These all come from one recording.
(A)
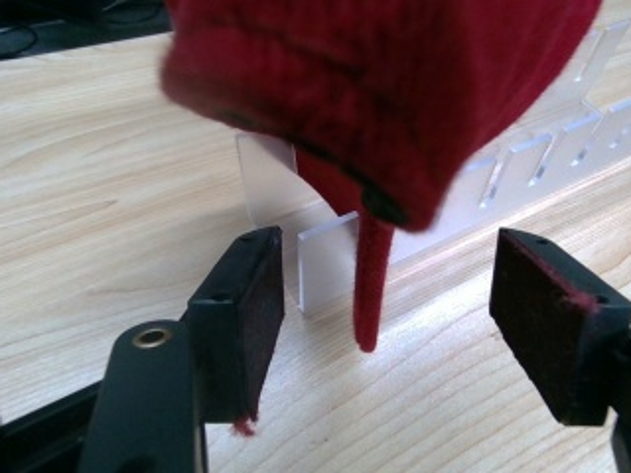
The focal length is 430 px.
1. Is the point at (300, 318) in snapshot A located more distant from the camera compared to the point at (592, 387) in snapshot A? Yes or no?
yes
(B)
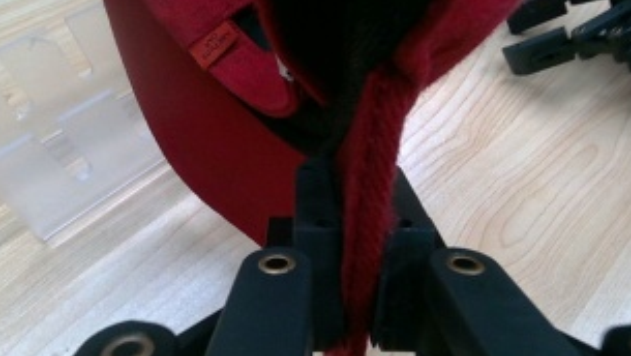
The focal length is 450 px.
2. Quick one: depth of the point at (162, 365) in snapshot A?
roughly 6.3 centimetres
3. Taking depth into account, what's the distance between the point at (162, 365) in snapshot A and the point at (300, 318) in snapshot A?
roughly 18.7 centimetres
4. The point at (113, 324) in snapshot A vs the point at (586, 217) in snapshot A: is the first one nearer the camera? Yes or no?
yes
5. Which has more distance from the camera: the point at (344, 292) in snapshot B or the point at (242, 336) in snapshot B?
the point at (344, 292) in snapshot B
